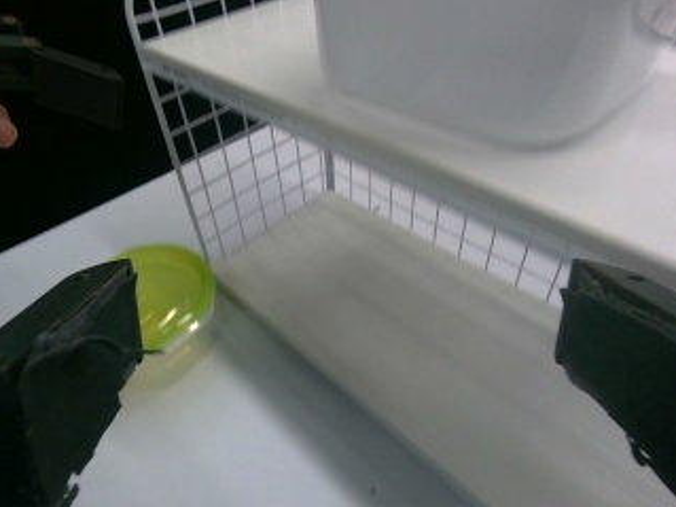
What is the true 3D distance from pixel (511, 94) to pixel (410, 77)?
3.9 cm.
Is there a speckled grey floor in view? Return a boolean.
False
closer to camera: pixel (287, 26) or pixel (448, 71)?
Pixel (448, 71).
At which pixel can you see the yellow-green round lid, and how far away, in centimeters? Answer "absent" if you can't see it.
(168, 289), 31.9 cm
